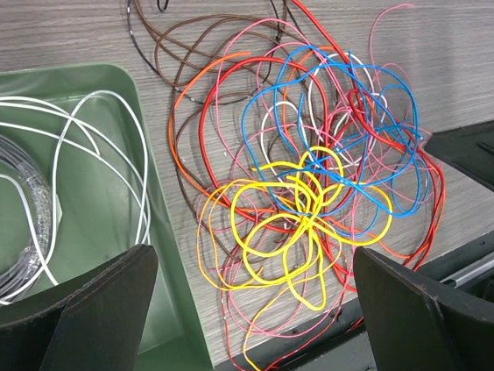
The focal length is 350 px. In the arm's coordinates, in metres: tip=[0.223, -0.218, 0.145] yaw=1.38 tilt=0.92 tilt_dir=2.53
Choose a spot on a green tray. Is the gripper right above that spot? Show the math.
Green tray: at (100, 212)
Spot straight below the gripper: (175, 226)
Offset right in the image ≈ -0.052 m
Offset up in the image ≈ 0.013 m
Image right, in the arm's axes = (cos(yaw), sin(yaw)) = (cos(1.38), sin(1.38)) = (0.190, 0.982)
Image up, in the arm's axes = (-sin(yaw), cos(yaw)) = (-0.982, 0.190)
Move = offset right × image right + offset up × image up = -0.052 × (0.190, 0.982) + 0.013 × (-0.982, 0.190) = (-0.023, -0.049) m
Target = tip + move = (0.223, -0.218) + (-0.023, -0.049) = (0.200, -0.267) m
Distance to move = √((-0.023)² + (-0.049)²) = 0.054 m
Lined up (within 0.02 m)? 0.054 ≥ 0.02, so no
